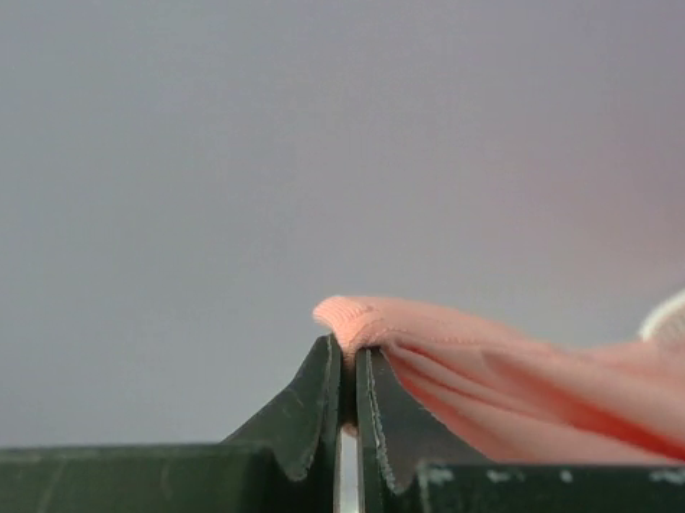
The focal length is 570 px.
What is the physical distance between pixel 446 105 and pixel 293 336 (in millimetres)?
321

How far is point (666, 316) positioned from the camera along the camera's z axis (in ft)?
2.055

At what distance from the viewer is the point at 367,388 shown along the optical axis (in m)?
0.104

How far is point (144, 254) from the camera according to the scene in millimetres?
615

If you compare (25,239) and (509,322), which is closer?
(25,239)

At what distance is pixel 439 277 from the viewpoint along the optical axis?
0.629 metres

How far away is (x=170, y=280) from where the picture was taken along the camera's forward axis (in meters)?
0.634

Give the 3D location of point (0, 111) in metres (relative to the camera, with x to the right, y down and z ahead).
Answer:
(-0.313, -0.132, 0.528)

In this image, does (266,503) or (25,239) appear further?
(25,239)

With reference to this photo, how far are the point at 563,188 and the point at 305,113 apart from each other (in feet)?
0.872

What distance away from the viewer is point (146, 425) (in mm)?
778

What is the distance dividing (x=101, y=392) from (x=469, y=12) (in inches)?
24.69

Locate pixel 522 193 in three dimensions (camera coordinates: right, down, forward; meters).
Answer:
(0.181, -0.063, 0.569)

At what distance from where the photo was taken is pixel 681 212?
22.93 inches

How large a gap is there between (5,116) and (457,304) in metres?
0.496

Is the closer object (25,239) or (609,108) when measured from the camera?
(609,108)

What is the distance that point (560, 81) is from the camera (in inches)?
19.86

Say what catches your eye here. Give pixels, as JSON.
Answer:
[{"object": "shirt", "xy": [574, 389]}]
